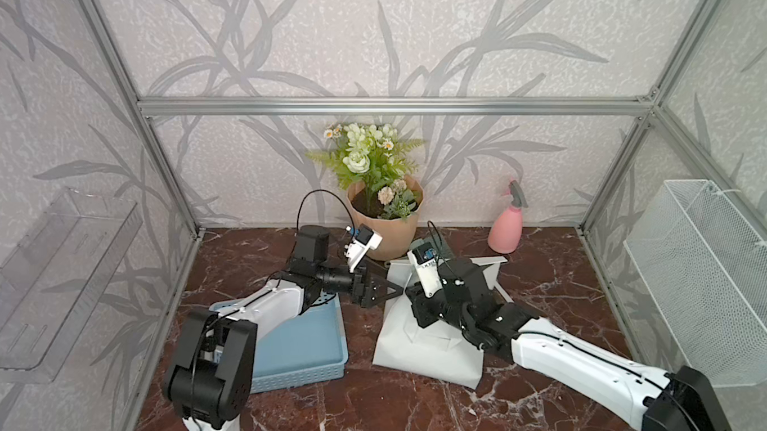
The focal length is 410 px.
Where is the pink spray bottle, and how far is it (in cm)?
(505, 237), 114.6 cm
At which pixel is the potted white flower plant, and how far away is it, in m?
(374, 162), 0.943 m
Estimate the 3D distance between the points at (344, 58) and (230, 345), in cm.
68.0
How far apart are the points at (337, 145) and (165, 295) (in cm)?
63.2
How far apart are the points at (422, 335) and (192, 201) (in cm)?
78.3
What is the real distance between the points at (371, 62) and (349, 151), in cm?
19.5
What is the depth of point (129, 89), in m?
0.910
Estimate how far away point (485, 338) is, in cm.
60.4
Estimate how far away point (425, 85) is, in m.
0.955
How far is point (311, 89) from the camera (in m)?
0.955
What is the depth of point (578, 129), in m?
1.041
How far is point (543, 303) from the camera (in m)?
1.063
